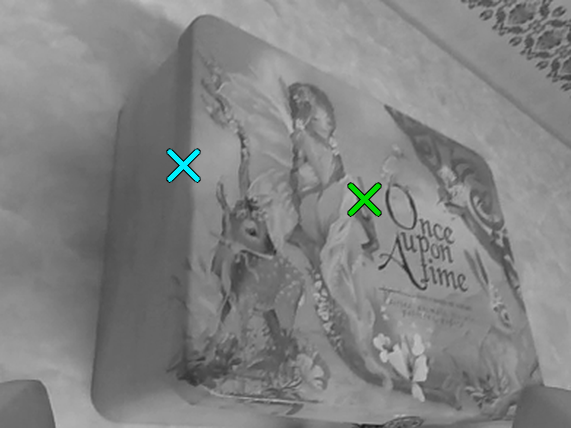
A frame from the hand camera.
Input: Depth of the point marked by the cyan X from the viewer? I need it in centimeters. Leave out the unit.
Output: 23.0
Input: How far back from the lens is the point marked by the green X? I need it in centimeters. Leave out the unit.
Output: 29.7
